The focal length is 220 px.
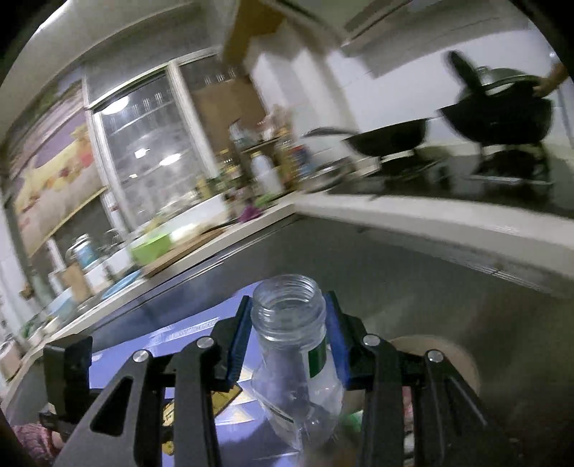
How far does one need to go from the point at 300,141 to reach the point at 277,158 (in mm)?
165

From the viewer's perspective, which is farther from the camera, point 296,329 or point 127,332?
point 127,332

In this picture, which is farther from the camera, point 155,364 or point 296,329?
point 296,329

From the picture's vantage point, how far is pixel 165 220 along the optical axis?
3.937ft

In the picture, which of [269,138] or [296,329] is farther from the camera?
[269,138]

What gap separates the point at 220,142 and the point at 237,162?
25.6cm

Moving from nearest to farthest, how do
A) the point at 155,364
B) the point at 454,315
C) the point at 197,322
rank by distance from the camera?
the point at 155,364
the point at 454,315
the point at 197,322

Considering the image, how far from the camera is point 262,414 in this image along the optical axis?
24.8 cm

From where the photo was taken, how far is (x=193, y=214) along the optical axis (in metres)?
1.23

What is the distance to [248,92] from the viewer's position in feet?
4.11

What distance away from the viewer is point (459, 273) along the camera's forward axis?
1.017 feet

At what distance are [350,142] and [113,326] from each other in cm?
117.2

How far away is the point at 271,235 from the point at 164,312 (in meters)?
0.55

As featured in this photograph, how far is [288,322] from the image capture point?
11.2 centimetres

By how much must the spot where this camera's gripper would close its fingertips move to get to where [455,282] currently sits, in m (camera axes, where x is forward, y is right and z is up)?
(0.195, 0.304, -0.028)

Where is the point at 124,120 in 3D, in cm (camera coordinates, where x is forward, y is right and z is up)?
(107.7, -122.4, 93.6)

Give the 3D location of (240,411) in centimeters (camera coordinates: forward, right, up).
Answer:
(26.3, -7.6, -24.9)

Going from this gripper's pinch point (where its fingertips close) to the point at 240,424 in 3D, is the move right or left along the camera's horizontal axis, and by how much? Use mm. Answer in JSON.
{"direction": "left", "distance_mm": 75}

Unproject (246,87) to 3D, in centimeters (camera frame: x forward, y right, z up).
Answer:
(124.3, -30.9, 113.1)

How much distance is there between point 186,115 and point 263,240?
1.07 m

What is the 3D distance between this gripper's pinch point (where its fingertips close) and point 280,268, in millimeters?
798

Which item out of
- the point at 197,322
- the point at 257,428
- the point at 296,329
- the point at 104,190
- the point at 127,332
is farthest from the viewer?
the point at 104,190

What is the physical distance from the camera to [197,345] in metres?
0.08

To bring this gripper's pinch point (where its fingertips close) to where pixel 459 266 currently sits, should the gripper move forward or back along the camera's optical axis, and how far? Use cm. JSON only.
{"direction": "forward", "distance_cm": 17.5}

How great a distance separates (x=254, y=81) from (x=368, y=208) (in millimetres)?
1343

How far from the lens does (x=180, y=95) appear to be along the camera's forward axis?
44.13 inches

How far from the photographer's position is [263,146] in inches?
44.81
